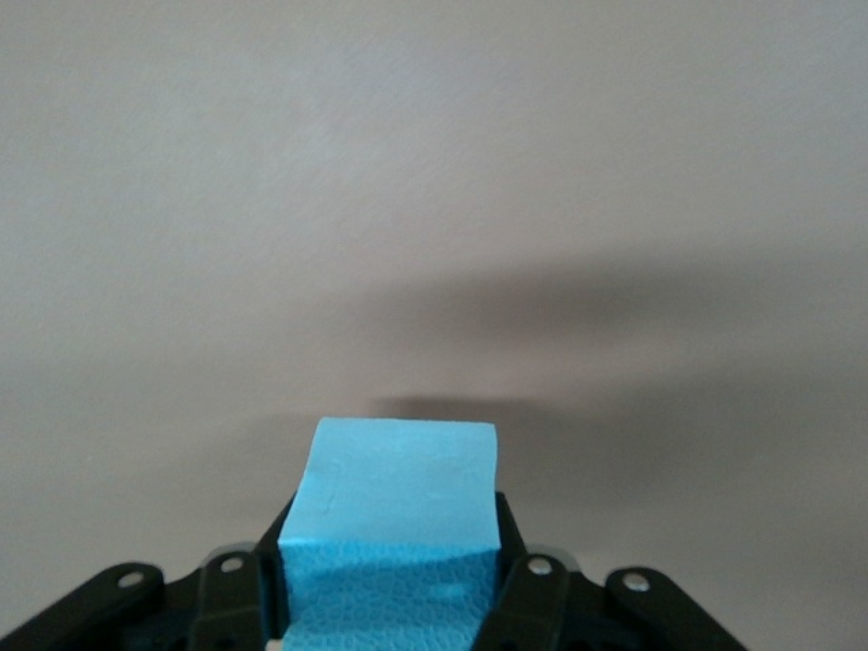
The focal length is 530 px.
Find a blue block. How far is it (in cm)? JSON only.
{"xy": [389, 536], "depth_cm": 13.1}
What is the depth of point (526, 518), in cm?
23.9
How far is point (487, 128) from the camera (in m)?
0.205
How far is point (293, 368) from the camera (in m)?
0.230
